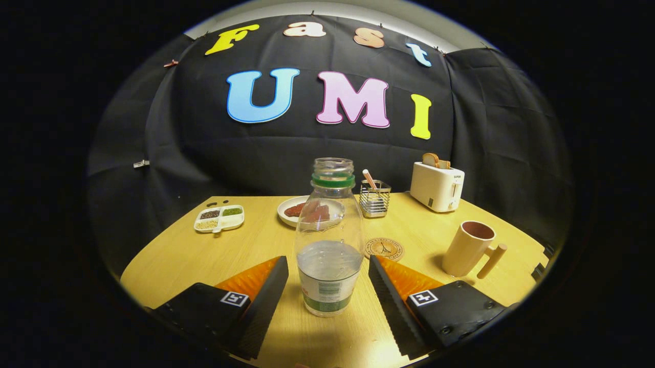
Prompt: Estimate the distance from the camera to the bottle seen at 330,240. Answer in cm.
Response: It's roughly 11.4 centimetres from the lens.

Prompt: In this picture, how far from the camera is point 307,223, in cm?
Response: 11.9 centimetres from the camera.

Prompt: Which has the larger distance to the camera, point 300,153 or point 329,202?
Response: The more distant is point 300,153.

Prompt: What's the camera depth reading for point 283,84, in cm?
Response: 53.2 centimetres from the camera.

Prompt: Estimate the distance from the camera to point 424,219. Answer in cm.
Response: Maybe 45.3 centimetres.

Prompt: how far is the bottle seen at 330,240 from point 307,223 in real life
Answer in cm.
Response: Estimated: 2.1 centimetres.

